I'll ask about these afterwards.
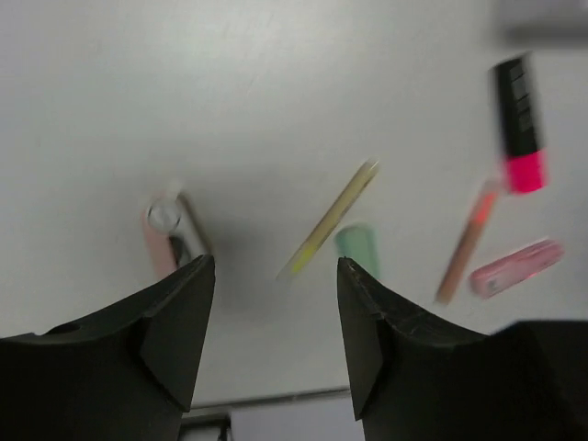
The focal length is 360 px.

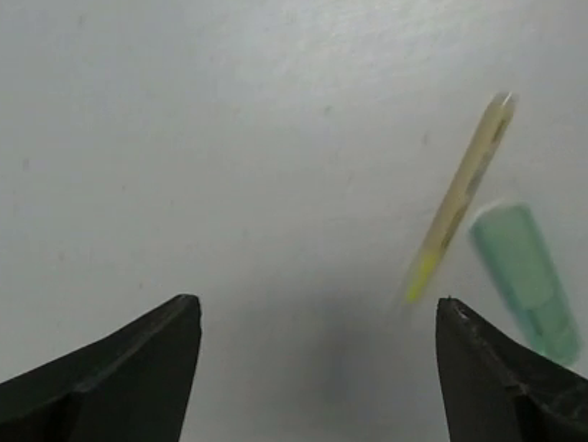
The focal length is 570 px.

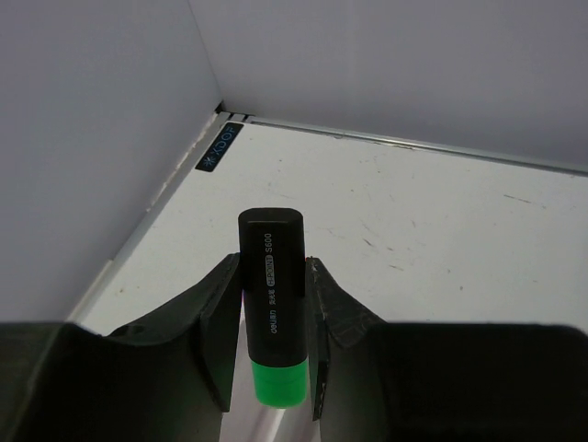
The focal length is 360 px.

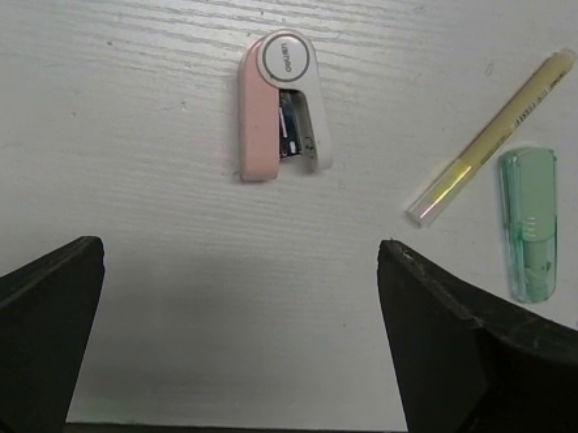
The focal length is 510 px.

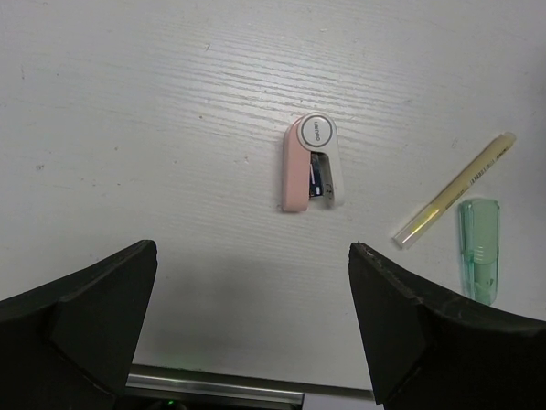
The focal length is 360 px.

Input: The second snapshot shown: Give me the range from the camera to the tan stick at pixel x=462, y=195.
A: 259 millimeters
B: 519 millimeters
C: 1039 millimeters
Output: A: 259 millimeters
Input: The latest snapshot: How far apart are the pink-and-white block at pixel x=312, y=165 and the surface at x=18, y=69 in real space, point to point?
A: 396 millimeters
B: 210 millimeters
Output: B: 210 millimeters
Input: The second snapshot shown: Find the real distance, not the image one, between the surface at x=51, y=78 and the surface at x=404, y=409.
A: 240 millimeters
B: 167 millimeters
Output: A: 240 millimeters
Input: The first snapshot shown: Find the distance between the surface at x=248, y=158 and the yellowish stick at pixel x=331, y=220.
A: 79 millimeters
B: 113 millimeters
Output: A: 79 millimeters
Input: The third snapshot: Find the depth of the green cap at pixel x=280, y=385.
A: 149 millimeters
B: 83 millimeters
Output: A: 149 millimeters
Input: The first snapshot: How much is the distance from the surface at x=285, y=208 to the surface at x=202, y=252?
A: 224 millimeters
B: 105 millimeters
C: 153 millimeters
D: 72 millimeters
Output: D: 72 millimeters
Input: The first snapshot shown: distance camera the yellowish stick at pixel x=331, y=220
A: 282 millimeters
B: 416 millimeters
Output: A: 282 millimeters
